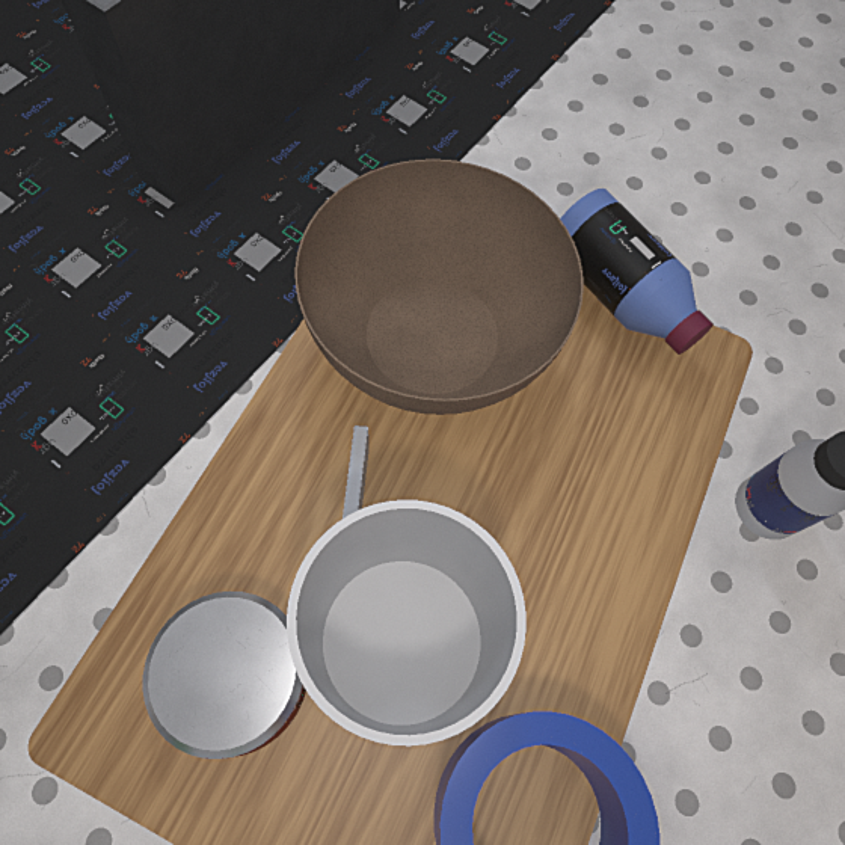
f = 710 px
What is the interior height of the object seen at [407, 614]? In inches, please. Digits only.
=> 3.8
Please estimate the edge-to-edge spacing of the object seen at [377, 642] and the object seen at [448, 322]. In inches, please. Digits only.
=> 2.6
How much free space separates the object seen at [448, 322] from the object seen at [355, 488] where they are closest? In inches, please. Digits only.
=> 0.7
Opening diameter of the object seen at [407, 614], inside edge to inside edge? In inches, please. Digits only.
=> 4.0
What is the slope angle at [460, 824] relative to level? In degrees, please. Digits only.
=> 0
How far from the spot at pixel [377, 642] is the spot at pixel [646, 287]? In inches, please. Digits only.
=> 11.1
